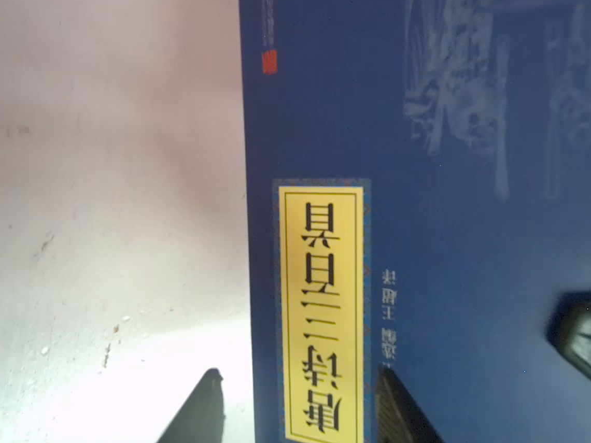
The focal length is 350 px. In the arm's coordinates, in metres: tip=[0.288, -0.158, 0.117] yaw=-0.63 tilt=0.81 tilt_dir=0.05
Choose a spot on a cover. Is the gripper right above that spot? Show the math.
Cover: at (486, 38)
Where the gripper would land: (165, 302)
Offset right in the image ≈ 0.046 m
Offset up in the image ≈ 0.092 m
Image right, in the arm's axes = (cos(yaw), sin(yaw)) = (cos(-0.63), sin(-0.63)) = (0.808, -0.589)
Image up, in the arm's axes = (-sin(yaw), cos(yaw)) = (0.589, 0.808)
Move = offset right · image right + offset up · image up = 0.046 · (0.808, -0.589) + 0.092 · (0.589, 0.808) = (0.091, 0.047) m
Goal = tip + move = (0.288, -0.158) + (0.091, 0.047) = (0.379, -0.111) m
Length of the move = √(0.091² + 0.047²) = 0.102 m
Lined up (within 0.02 m)? 0.102 ≥ 0.02, so no
